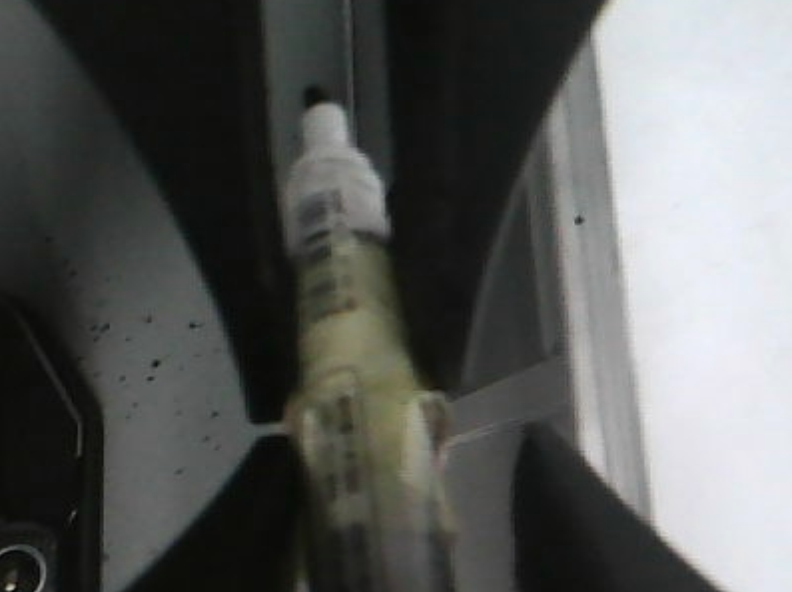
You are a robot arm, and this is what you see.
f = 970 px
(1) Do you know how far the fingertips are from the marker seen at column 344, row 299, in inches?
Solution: 1.1 in, roughly.
